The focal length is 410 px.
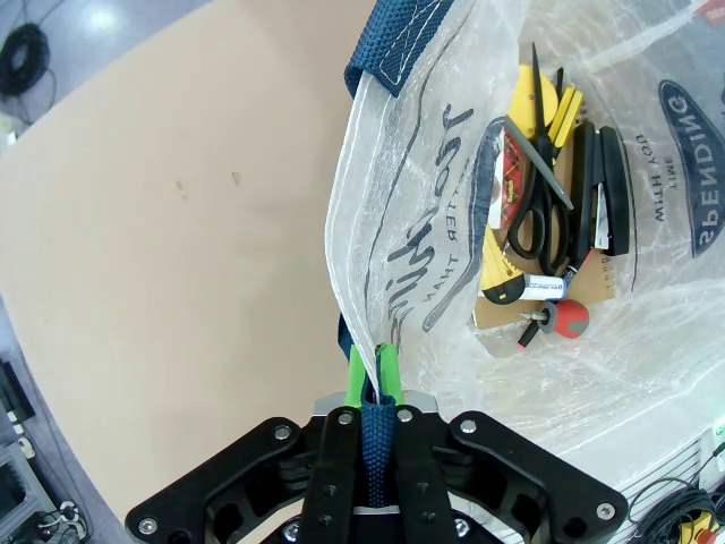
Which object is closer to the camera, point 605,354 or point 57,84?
point 605,354

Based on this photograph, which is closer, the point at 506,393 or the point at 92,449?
the point at 506,393

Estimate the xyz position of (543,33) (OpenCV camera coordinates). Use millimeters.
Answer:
(160, -215, 294)

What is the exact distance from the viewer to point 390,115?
4.77 inches

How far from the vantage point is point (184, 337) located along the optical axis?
38.3 cm

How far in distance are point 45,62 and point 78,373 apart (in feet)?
5.347

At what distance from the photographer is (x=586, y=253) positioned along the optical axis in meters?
0.313

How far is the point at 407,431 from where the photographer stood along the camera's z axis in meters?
0.105

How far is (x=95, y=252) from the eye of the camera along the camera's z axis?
0.375 m

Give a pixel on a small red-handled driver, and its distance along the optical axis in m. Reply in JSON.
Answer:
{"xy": [566, 320], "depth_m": 0.321}

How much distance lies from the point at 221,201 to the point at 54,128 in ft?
0.809

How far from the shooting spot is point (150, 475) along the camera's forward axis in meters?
0.414

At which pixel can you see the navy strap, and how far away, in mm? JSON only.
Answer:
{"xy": [375, 448], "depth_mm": 106}

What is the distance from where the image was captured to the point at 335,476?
0.087m

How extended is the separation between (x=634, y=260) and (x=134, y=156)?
0.495 m

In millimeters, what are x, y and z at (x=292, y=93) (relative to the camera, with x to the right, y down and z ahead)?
(-63, -167, 345)

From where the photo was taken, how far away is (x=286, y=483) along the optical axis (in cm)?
10.2

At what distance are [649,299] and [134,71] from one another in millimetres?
561
